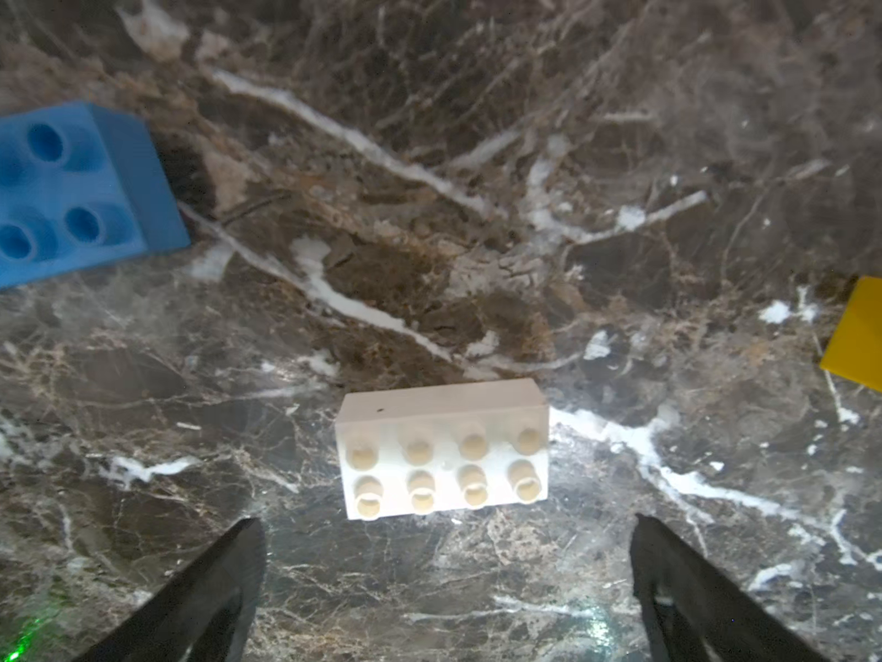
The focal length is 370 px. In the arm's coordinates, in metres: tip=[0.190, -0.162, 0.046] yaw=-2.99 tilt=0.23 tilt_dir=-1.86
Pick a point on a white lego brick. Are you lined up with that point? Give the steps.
White lego brick: at (434, 447)
Where the gripper would land: (440, 488)
Gap right in the picture ≈ -0.002 m
Gap up in the picture ≈ 0.013 m
Picture right, in the arm's axes = (cos(yaw), sin(yaw)) = (cos(-2.99), sin(-2.99)) = (-0.989, -0.151)
Picture up, in the arm's axes = (-sin(yaw), cos(yaw)) = (0.151, -0.989)
Move = gap right × picture right + gap up × picture up = -0.002 × (-0.989, -0.151) + 0.013 × (0.151, -0.989) = (0.004, -0.013) m
New position = tip + move = (0.190, -0.162) + (0.004, -0.013) = (0.194, -0.175) m
Length of the move = √(0.004² + (-0.013)²) = 0.014 m
Lined up (within 0.02 m)? 0.014 < 0.02, so yes
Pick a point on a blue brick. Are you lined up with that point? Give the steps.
Blue brick: at (48, 196)
Where the gripper would land: (440, 488)
Gap right in the picture ≈ -0.090 m
Gap up in the picture ≈ 0.080 m
Picture right, in the arm's axes = (cos(yaw), sin(yaw)) = (cos(-2.99), sin(-2.99)) = (-0.989, -0.151)
Picture up, in the arm's axes = (-sin(yaw), cos(yaw)) = (0.151, -0.989)
Move = gap right × picture right + gap up × picture up = -0.090 × (-0.989, -0.151) + 0.080 × (0.151, -0.989) = (0.101, -0.066) m
New position = tip + move = (0.190, -0.162) + (0.101, -0.066) = (0.291, -0.228) m
Length of the move = √(0.101² + (-0.066)²) = 0.121 m
Lined up (within 0.02 m)? 0.121 ≥ 0.02, so no
